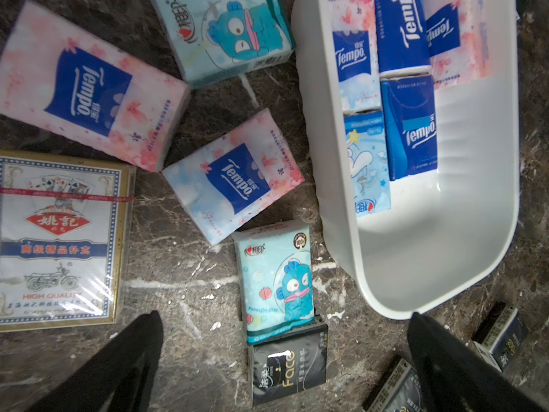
Input: To set a block down between the pink Tempo pack near x=69, y=84 and the teal cartoon pack near x=221, y=17 in the image, which side of the pink Tempo pack near x=69, y=84 should it go on, left or right?
Output: Right
Input: If a cursor that belongs on the teal cartoon pack near x=221, y=17 sat on the pink Tempo pack near x=69, y=84 instead, which way would it be off, left or right?
Output: Left
